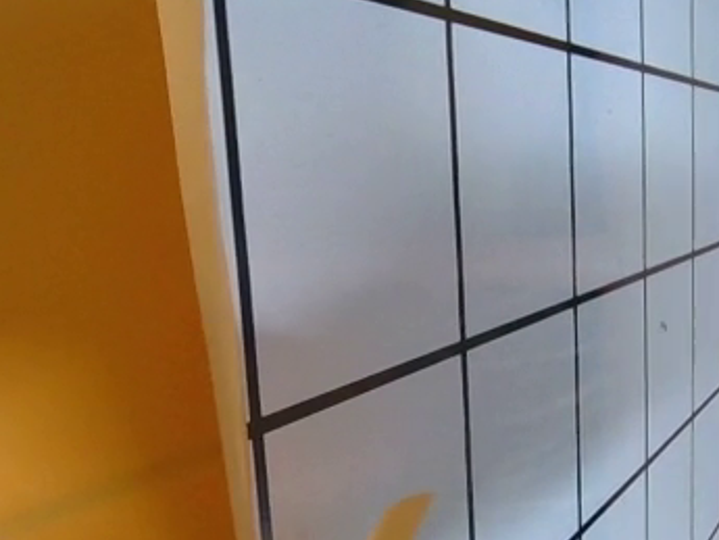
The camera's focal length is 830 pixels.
the surface at <144, 11> depth (from camera) - 15.5 centimeters
farther from camera (the surface at <561, 340> vs the surface at <132, 111>) - the surface at <561, 340>
the surface at <340, 505> distance from lens - 20.6 centimeters
larger camera distance the surface at <261, 255> or the surface at <590, 57> - the surface at <590, 57>
